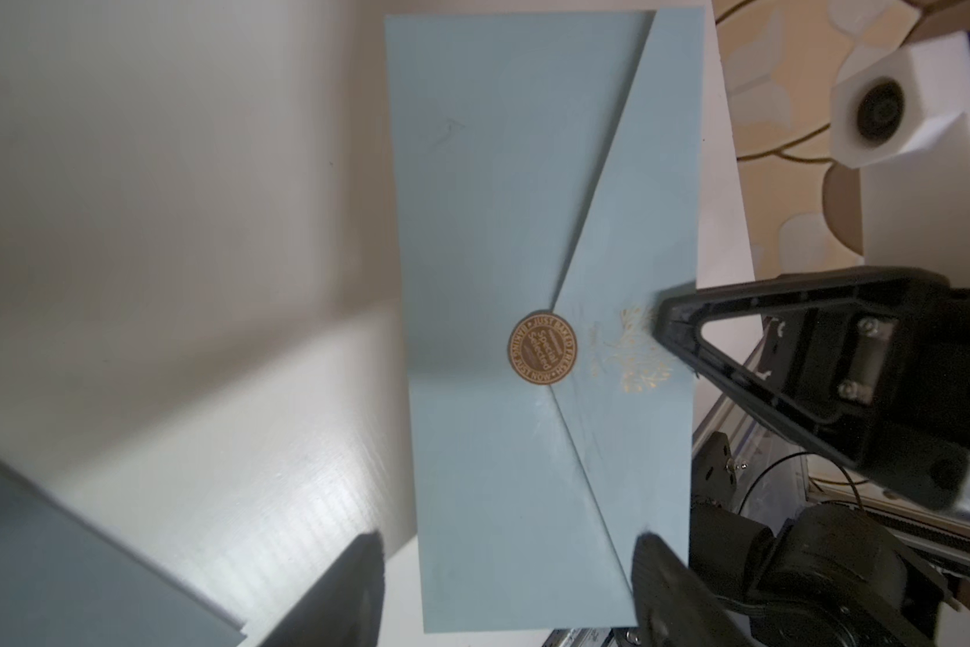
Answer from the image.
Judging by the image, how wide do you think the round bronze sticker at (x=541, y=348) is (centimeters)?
Approximately 2.6 cm.
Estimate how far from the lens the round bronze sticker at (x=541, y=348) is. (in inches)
That's 5.7 in.
